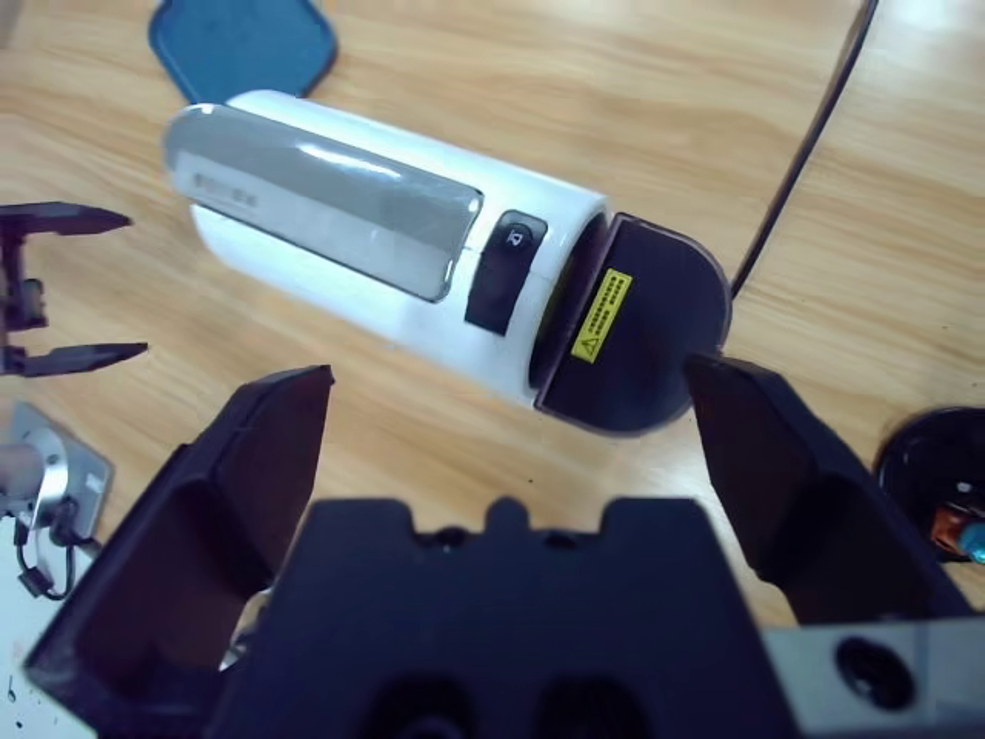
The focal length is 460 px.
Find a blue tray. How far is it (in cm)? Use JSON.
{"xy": [248, 37], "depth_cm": 47.9}
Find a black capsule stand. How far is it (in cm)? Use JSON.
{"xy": [939, 479], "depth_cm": 31.5}
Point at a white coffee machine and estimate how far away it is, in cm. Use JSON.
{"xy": [387, 231], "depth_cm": 19.3}
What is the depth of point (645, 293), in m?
0.217
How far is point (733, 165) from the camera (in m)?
0.362
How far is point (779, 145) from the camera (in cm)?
35.3
